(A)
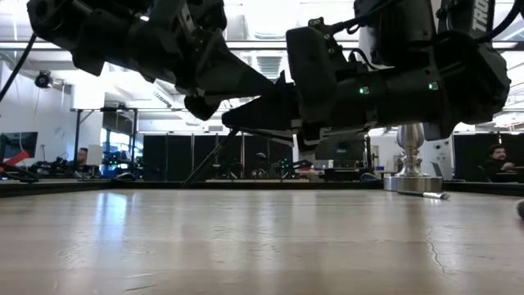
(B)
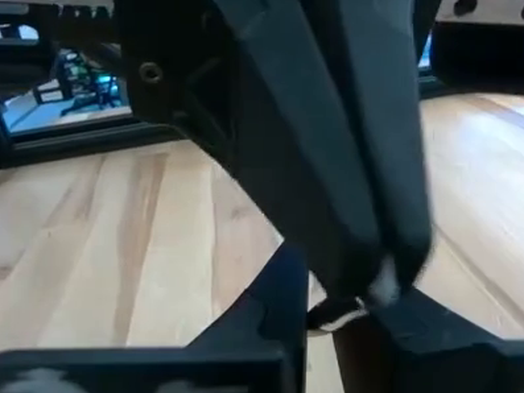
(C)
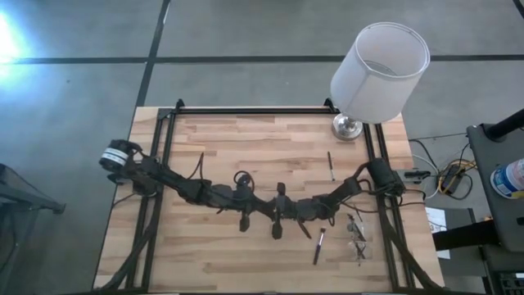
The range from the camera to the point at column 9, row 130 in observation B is 46.8 cm.
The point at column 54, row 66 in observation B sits 11.8 cm from the camera.
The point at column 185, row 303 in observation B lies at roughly 23.9 cm from the camera.
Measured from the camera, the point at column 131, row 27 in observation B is 8.9 cm away.
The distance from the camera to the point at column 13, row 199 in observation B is 39.6 cm.
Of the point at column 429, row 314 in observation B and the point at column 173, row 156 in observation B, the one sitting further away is the point at column 173, row 156 in observation B.
